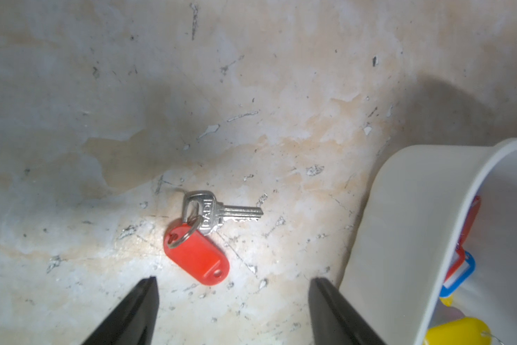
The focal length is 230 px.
Along the gripper's pointing direction, how far is the fingertip plane from the box seen at (403, 236) in metres? Leave out the unit.
0.047

Exercise: find the lateral displacement from the fingertips to the red-tagged key seen at (196, 254). (in metres) Leave out the unit. Positive means left.
+0.027

please estimate depth for the red-tagged key seen at (196, 254)
(in metres) Leave out the unit.
0.141

Which way should the end effector shift to line up with the box seen at (403, 236), left or right?
right

